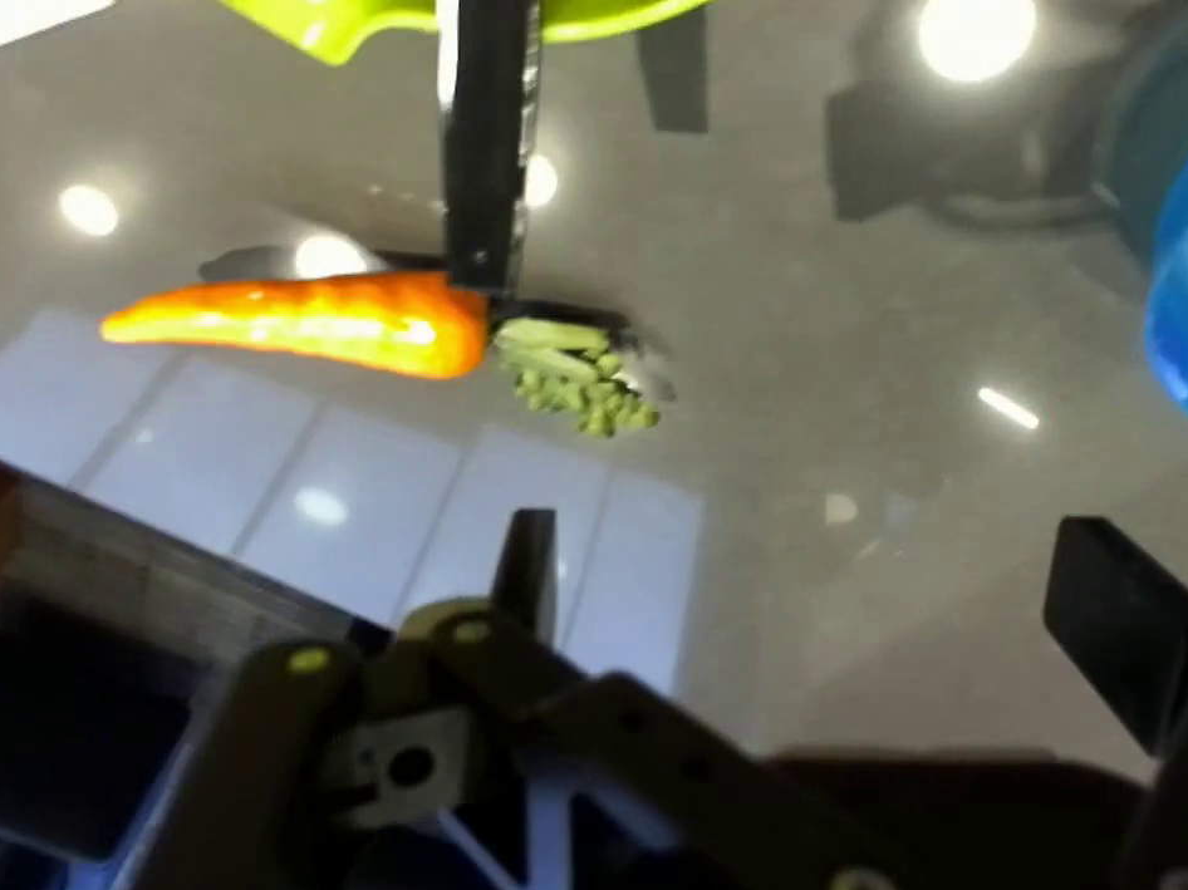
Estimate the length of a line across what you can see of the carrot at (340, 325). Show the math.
Real span ≈ 14.1 cm
Endpoints: (101, 325), (487, 325)
Span in the image = 487 - 101 = 386 px
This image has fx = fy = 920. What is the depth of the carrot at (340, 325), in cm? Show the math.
Depth = focal length * real span / span in the image = 920 * 14.1 / 386 = 33.6 cm
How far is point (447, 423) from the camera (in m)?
0.431
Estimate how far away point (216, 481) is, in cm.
50.2
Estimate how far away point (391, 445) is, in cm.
45.0
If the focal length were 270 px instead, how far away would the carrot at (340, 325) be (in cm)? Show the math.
Depth = focal length * real span / span in the image = 270 * 14.1 / 386 = 9.9 cm
